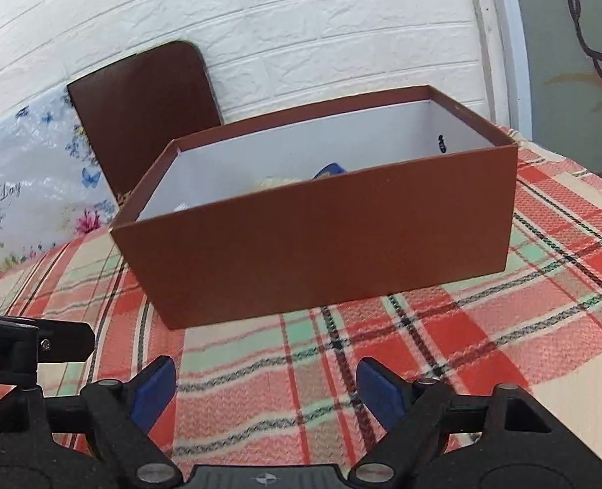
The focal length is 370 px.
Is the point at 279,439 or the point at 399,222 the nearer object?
the point at 279,439

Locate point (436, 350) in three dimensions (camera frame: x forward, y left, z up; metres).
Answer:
(0.210, -0.083, -0.062)

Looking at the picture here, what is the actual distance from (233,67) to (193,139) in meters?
0.210

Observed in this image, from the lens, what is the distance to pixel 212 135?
0.376 m

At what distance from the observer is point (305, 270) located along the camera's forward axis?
25.4 centimetres

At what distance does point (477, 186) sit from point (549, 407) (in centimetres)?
14.0

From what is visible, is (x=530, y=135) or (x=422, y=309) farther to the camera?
(x=530, y=135)

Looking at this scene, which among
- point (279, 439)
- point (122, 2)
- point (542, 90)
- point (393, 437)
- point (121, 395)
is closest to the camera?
point (393, 437)

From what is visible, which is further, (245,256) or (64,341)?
(245,256)

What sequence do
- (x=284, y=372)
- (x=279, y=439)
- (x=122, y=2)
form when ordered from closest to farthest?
1. (x=279, y=439)
2. (x=284, y=372)
3. (x=122, y=2)

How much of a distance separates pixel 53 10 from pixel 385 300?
619 millimetres

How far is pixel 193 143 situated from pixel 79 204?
0.295 m

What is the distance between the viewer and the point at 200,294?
26.6 cm

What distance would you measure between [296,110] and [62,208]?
16.91 inches

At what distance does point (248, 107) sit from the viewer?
21.50 inches

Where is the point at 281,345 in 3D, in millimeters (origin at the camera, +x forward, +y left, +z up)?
(247, 13, -68)

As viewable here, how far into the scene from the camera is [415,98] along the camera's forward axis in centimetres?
35.7

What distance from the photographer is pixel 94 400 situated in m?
0.075

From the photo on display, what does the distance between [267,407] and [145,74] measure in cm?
48.6

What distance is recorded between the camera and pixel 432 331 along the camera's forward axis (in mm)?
224

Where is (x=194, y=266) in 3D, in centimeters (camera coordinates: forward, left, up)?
(25.0, 7.4, -1.5)

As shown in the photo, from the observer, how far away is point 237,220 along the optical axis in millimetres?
229

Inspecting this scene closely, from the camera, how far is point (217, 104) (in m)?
0.519
